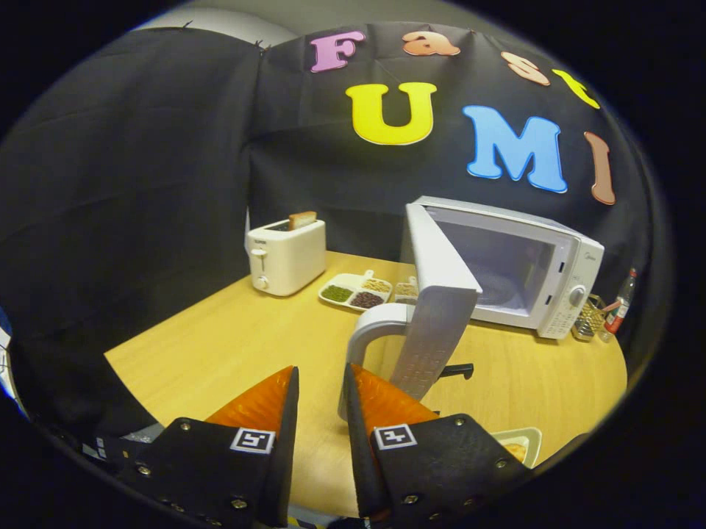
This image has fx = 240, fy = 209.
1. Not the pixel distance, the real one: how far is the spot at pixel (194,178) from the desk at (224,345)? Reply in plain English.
Best guess: 63.7 cm.
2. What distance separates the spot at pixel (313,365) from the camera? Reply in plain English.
It's roughly 34.6 cm from the lens.
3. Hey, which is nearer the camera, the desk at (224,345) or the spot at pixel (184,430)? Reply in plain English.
The spot at pixel (184,430), I think.
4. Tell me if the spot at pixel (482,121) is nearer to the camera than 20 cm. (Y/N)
N
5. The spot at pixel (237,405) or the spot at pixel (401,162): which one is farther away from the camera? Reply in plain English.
It would be the spot at pixel (401,162).
